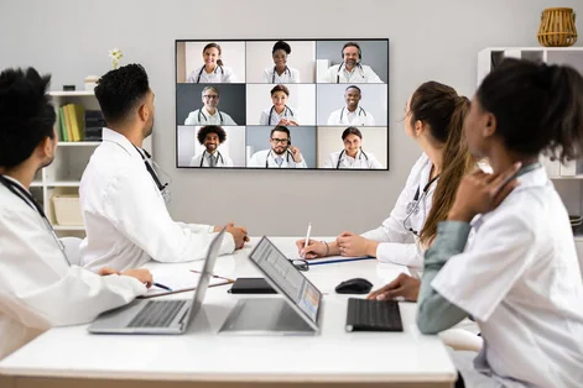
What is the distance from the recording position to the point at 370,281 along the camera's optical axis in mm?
2268

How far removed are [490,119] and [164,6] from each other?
3.56 m

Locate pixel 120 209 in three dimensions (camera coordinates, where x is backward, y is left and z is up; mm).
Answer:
(-2503, 572, -52)

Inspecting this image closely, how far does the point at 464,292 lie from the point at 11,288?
1.04 m

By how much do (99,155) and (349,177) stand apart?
2409mm

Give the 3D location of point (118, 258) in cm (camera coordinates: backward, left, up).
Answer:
(-264, 61, -23)

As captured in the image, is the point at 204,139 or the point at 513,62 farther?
the point at 204,139

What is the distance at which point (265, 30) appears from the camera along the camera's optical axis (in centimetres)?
479

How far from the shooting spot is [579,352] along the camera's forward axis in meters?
1.61

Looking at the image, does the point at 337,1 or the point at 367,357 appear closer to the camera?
the point at 367,357

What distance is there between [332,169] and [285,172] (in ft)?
1.00

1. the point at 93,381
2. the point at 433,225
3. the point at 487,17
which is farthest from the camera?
the point at 487,17

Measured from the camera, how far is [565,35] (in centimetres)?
441

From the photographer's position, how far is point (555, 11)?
4408 millimetres

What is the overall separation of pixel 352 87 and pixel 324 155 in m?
0.46

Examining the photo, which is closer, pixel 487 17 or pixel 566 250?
pixel 566 250

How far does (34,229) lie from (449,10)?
11.6ft

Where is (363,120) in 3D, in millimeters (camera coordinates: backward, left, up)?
(-4750, -455, 467)

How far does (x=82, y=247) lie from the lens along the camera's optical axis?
109 inches

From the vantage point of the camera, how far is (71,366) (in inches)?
57.5

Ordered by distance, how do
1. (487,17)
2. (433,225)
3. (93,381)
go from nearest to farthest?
(93,381), (433,225), (487,17)

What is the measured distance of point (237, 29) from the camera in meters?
4.81

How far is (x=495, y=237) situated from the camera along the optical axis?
1.55 meters
